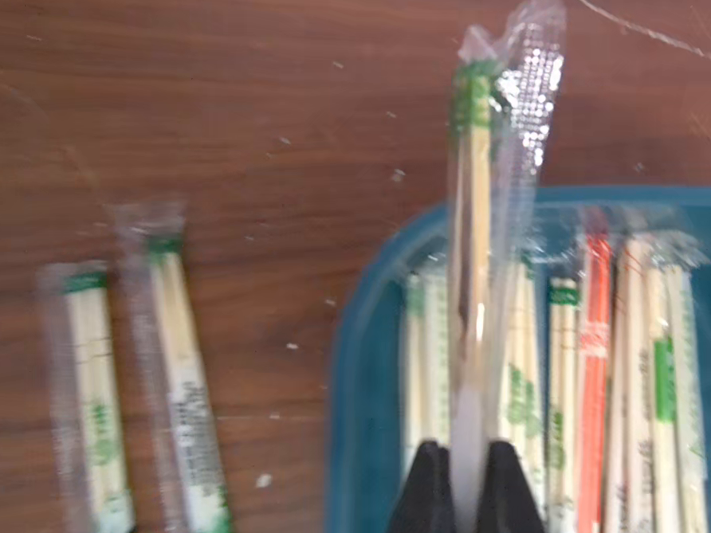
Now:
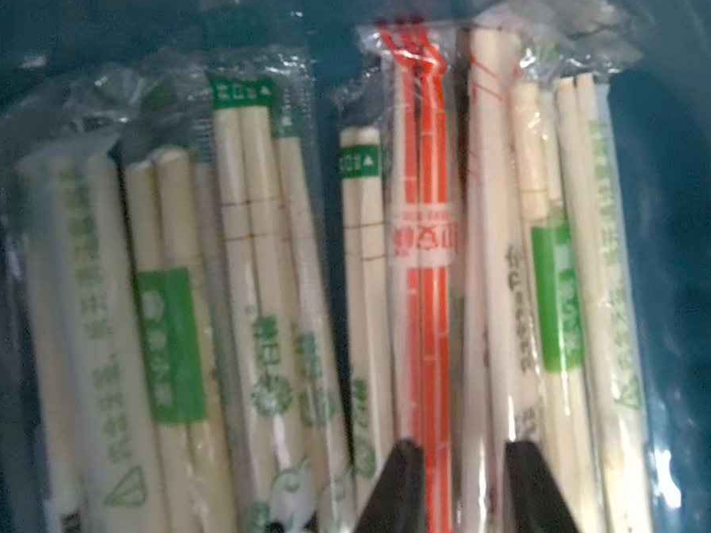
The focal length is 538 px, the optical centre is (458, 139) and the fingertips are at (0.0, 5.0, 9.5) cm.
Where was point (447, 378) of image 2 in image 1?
[603, 419]
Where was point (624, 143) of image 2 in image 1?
[698, 304]
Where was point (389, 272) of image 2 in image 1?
[576, 356]
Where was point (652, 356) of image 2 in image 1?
[710, 428]
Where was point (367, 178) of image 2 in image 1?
[568, 305]
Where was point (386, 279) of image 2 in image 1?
[575, 359]
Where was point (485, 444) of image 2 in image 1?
[621, 459]
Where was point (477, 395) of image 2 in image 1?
[618, 431]
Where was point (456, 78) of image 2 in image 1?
[614, 262]
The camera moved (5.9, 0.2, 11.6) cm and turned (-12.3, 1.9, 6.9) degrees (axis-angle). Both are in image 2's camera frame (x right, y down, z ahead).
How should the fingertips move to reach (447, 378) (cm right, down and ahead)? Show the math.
Match in image 1: (603, 419)
Lens distortion: small
Without the rotation = (603, 419) rotated by (12.3, -1.9, -6.9) degrees = (597, 268)
Parallax in x = 597 − 447 = 150 px
Pixels from centre = 597 − 458 = 139 px
Depth = (focal length × move right − pixels from centre × move ahead) / parallax = (538 × 5.9 − 139 × 11.6) / 150 = (3174.2 − 1612.4) / 150 = 1561.8 / 150 = 10.4 cm
Right of the camera ≈ -0.2 cm
Down from the camera ≈ 4.3 cm
From the fingertips = (right, down, depth) − fingertips = (-0.2, 4.3, 10.4) − (0.0, 5.0, 9.5) = (-0.2, -0.7, 0.9) cm
Between the fingers? maybe
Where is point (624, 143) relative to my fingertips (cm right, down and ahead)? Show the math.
Match in image 1: (698, 304)
Lens distortion: small
Without the rotation = (698, 304) rotated by (12.3, -1.9, -6.9) degrees = (679, 155)
Parallax in x = 679 − 624 = 55 px
Pixels from centre = 679 − 458 = 221 px
Depth = (focal length × move right − pixels from centre × move ahead) / parallax = (538 × 5.9 − 221 × 11.6) / 55 = (3174.2 − 2563.6) / 55 = 610.6 / 55 = 11.1 cm
Right of the camera = (x − centre x) × depth / focal length = (624 − 458) × 11.1 / 538 = 3.4 cm
Down from the camera = (y − centre y) × depth / focal length = (143 − 139) × 11.1 / 538 = 0.1 cm
From the fingertips = (right, down, depth) − fingertips = (3.4, 0.1, 11.1) − (0.0, 5.0, 9.5) = (3.4, -4.9, 1.6) cm
Between the fingers? no
